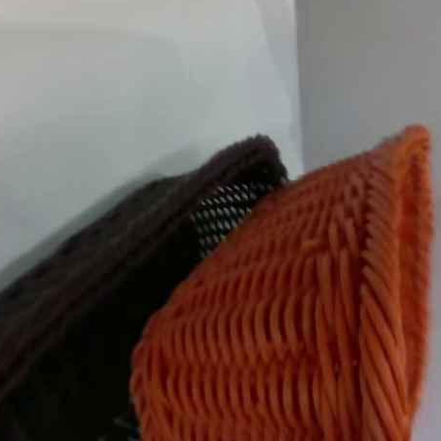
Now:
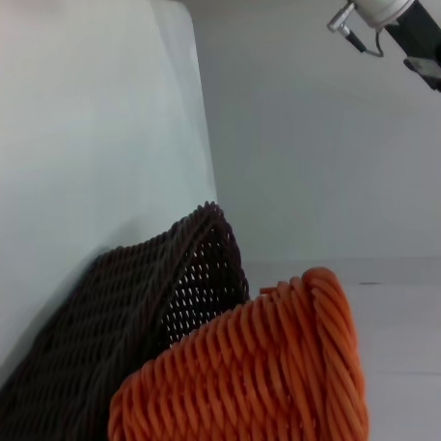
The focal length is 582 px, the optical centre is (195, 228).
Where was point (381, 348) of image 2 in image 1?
out of view
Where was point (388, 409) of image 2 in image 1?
out of view
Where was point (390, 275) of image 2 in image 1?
out of view
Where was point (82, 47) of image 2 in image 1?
out of view
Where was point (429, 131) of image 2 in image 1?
out of view
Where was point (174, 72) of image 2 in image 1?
out of view
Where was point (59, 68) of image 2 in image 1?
out of view
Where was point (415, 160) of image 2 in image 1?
out of view
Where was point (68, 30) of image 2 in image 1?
out of view
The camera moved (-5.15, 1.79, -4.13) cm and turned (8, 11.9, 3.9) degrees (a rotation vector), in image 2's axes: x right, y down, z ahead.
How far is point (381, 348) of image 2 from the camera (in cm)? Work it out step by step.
In image 1: out of view, so can't triangulate
Estimated depth: about 94.2 cm
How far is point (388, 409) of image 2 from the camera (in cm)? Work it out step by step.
In image 1: out of view, so can't triangulate
Estimated depth: about 80.9 cm
